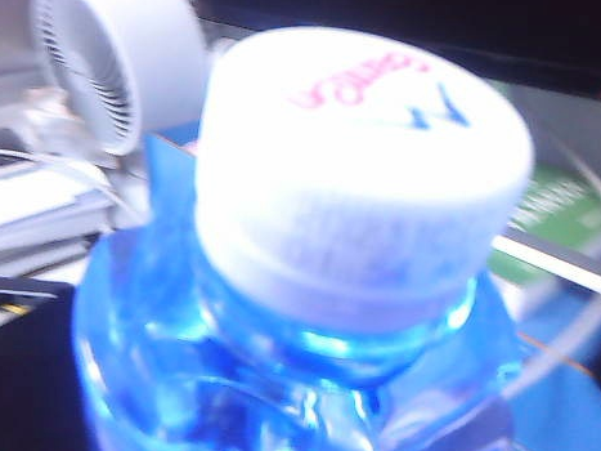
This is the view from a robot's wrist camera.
### From where this photo was taken, how far away is the point at <30, 405>? Reply in plain English.
Around 37.4 cm.

### From where this photo was taken, how far away is the point at <512, 94>? Reply in plain English.
Around 47.0 cm.

### From where this photo was taken, how far away is the point at <586, 80>? Reply in plain English.
Around 33.5 cm.

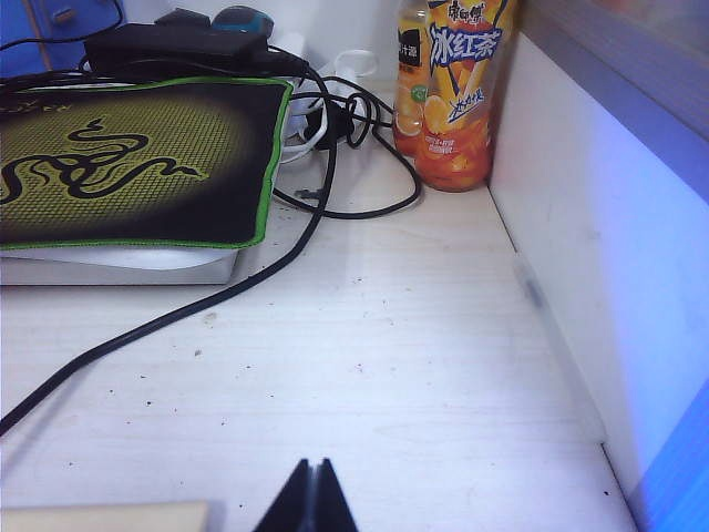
### From where this photo was taken, how far away is the point at <614, 122>? Reply in plain English.
Around 24.4 cm.

### From where this photo was taken, how far away is the point at <187, 178>? Reply in plain English.
Around 32.4 cm.

### From where this photo was taken, how far away is the point at <548, 284>? Reply in plain English.
Around 31.9 cm.

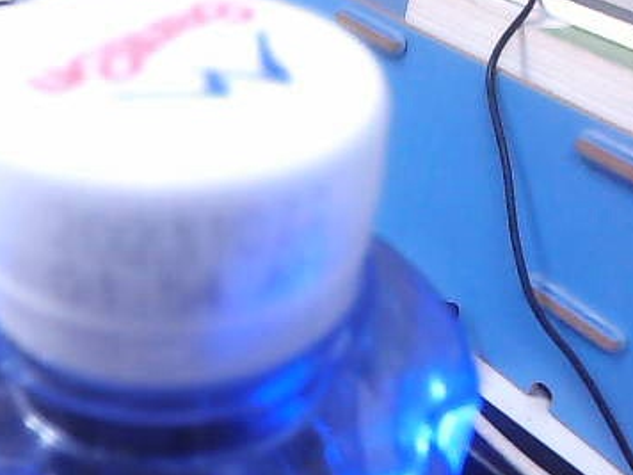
### From where this photo was taken, how far away is the point at <610, 333>? Reply in plain English.
Around 29.3 cm.

### From where this photo was taken, how far away is the point at <520, 105>? Reply in plain English.
Around 30.2 cm.

### From where this photo was taken, how far away is the point at <484, 91>? Reply in plain English.
Around 31.1 cm.

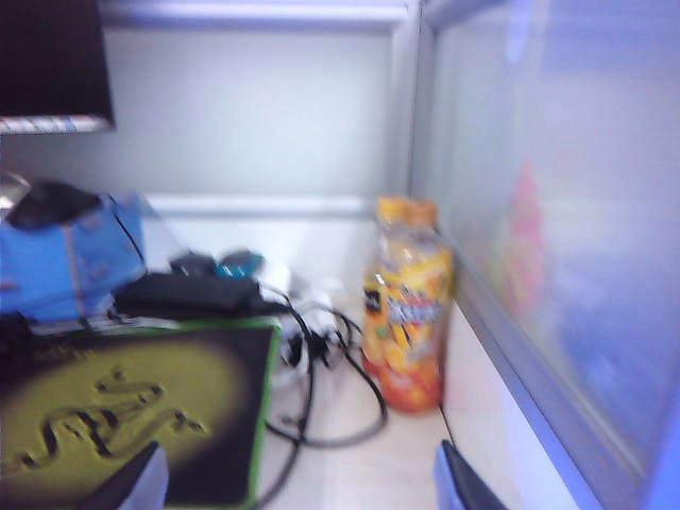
### From where this photo was taken, how far away is the point at <74, 238>? Reply in plain English.
Around 54.1 cm.

### From where this photo was taken, how far away is the point at <477, 413>? Reply in plain English.
Around 40.4 cm.

### From where this photo was taken, how far away is the point at <391, 425>? Reply in plain English.
Around 49.9 cm.

